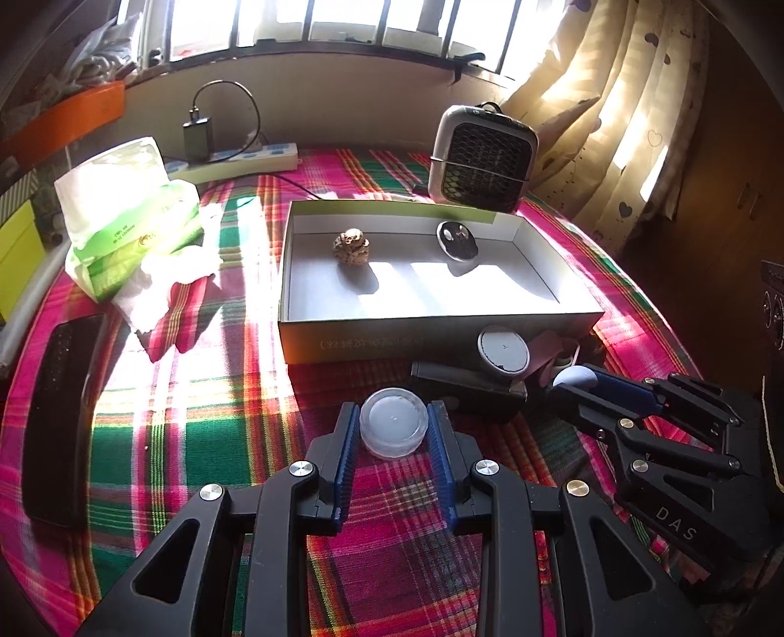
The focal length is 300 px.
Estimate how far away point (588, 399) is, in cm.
12.2
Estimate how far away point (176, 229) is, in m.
0.204
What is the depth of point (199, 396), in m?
0.144
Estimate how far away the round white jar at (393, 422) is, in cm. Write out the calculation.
Real size ≈ 2.8 cm
Edges: (393, 387), (393, 458)
Size in pixels = 458 − 387 = 71 px
Depth = focal length × real size ÷ size in pixels = 300 × 2.8 ÷ 71 = 11.8 cm
